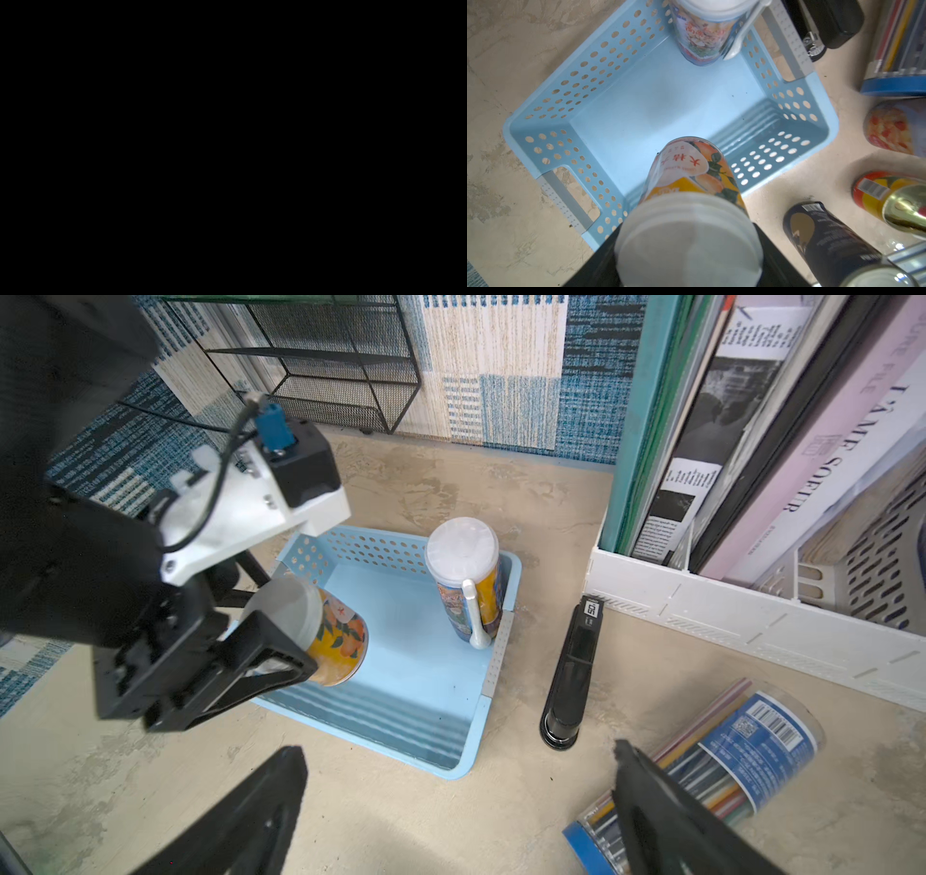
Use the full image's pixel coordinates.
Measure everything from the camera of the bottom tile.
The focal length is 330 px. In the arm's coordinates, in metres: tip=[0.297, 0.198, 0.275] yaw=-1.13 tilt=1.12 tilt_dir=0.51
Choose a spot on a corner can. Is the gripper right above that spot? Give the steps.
Corner can: pixel (465, 582)
Going straight down, the gripper lands at: (501, 823)
Offset right in the picture ≈ -0.011 m
Offset up in the picture ≈ 0.147 m
Picture right, in the arm's axes = (cos(yaw), sin(yaw)) = (cos(-1.13), sin(-1.13)) = (0.427, -0.904)
Picture up, in the arm's axes = (-sin(yaw), cos(yaw)) = (0.904, 0.427)
Move = offset right × picture right + offset up × picture up = -0.011 × (0.427, -0.904) + 0.147 × (0.904, 0.427) = (0.128, 0.073) m
Goal = tip + move = (0.297, 0.198) + (0.128, 0.073) = (0.425, 0.271) m
Distance to move = √(0.128² + 0.073²) = 0.147 m
Lined up (within 0.02 m)? 0.147 ≥ 0.02, so no
